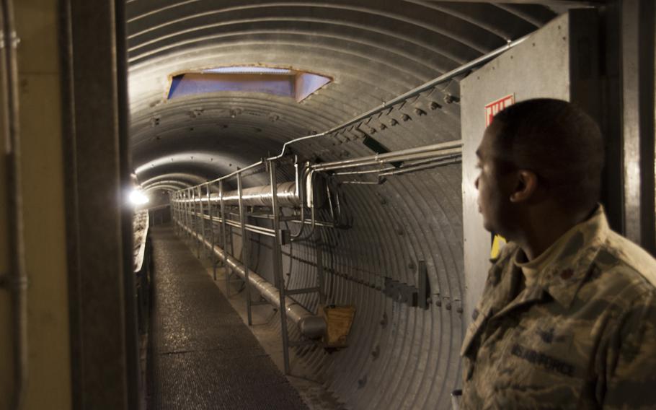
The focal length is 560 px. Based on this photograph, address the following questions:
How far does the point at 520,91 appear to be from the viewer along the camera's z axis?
8.55 feet

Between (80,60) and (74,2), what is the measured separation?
163 millimetres

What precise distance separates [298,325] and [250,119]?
3396mm

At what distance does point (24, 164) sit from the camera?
5.10 feet

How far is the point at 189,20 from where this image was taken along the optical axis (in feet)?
13.4

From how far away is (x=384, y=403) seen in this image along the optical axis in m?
6.29

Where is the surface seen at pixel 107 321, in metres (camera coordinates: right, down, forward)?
(-0.64, 0.34, 1.64)

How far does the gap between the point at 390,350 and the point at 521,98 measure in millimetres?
4654

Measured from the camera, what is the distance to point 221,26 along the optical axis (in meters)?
4.34

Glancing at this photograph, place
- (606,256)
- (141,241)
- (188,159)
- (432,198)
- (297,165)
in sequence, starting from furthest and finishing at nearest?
(188,159), (141,241), (297,165), (432,198), (606,256)

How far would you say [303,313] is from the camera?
7.78 m

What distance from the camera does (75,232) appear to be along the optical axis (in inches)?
62.6

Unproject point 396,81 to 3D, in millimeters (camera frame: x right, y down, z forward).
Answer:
(600, -1071, 4887)

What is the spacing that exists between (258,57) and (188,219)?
23390 millimetres

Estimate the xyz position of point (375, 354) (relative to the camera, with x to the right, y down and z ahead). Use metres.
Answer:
(0.60, 1.86, 6.98)

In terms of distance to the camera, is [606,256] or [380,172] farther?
[380,172]

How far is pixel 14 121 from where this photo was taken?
1.36 metres

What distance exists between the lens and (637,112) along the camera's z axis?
95.9 inches

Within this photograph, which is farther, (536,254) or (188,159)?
(188,159)

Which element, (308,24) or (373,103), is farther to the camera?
(373,103)

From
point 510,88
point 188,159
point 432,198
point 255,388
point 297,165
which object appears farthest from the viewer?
point 188,159

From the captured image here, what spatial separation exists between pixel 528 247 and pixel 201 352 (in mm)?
6548

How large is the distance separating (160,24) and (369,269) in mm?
4548
